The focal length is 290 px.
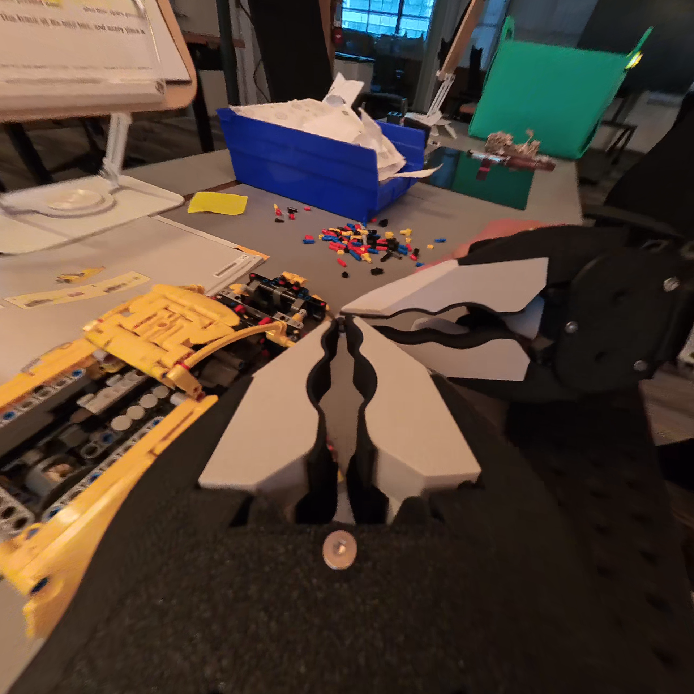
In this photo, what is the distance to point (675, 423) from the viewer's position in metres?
1.15

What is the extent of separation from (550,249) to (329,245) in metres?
0.31

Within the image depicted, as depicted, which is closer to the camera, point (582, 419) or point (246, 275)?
point (582, 419)

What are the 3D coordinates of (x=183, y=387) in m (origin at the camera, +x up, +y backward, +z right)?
(-0.021, -0.154, -0.087)

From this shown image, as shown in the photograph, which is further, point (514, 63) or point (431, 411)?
point (514, 63)

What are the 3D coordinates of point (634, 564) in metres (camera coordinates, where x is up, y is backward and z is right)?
(-0.114, -0.153, 0.151)

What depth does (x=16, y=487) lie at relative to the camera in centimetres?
14.7

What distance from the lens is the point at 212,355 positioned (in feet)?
0.70

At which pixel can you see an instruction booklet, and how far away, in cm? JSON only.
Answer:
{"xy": [124, 259], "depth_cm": 32.1}

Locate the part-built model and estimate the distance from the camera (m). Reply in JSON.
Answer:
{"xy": [124, 379], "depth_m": 0.165}

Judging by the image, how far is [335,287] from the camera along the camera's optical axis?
331 millimetres

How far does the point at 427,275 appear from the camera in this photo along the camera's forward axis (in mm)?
146

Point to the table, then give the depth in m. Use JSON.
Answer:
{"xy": [462, 210], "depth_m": 0.552}

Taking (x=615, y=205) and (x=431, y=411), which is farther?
(x=615, y=205)

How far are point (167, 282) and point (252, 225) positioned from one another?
164 mm

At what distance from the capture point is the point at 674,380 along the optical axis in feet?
4.45

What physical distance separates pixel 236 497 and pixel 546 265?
0.15 metres

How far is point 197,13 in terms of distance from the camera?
331.5 centimetres

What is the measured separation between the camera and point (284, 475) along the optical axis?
0.216 ft

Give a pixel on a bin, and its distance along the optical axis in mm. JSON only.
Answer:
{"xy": [311, 169], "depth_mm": 438}

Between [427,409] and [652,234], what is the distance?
1007 millimetres
